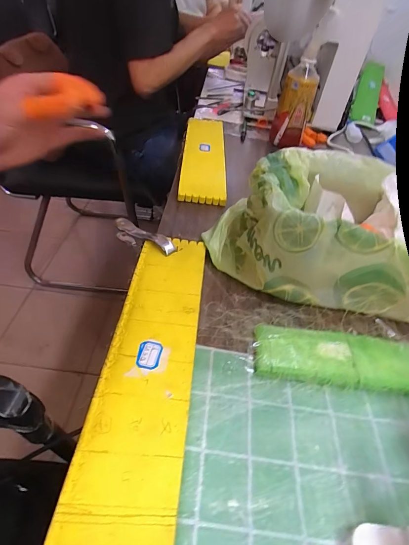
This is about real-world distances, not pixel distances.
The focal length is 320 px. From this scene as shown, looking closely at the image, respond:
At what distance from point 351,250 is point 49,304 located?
1150 mm

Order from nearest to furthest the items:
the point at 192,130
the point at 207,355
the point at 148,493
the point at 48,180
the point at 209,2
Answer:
the point at 148,493, the point at 207,355, the point at 192,130, the point at 48,180, the point at 209,2

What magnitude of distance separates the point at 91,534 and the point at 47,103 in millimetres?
386

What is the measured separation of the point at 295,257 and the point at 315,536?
0.775ft

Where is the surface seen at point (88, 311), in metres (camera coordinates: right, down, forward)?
(-0.431, 0.146, 1.187)

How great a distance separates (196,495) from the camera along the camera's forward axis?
23.8cm

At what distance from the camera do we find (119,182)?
92.5 centimetres

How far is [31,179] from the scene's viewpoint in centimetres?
89.7

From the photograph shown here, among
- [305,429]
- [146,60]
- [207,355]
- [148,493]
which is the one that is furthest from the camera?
[146,60]

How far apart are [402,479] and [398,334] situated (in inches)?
6.27

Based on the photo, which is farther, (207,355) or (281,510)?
(207,355)

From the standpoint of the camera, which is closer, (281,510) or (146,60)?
(281,510)

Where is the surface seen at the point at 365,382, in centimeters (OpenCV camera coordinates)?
(15.8, 10.8, 31.4)

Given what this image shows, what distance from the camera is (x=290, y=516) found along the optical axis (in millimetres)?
235

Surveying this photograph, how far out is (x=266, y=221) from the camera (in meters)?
0.339

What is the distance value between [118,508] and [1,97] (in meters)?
0.393

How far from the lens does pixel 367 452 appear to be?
275mm

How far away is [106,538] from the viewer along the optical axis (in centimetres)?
20.6

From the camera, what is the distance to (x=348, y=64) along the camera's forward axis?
0.691 metres

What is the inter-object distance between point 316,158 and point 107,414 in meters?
0.366

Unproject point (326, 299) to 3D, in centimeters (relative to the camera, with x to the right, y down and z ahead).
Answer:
(14.1, 3.1, 37.2)

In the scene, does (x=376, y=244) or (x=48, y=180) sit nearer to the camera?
(x=376, y=244)

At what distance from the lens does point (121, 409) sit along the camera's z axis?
26.4 centimetres
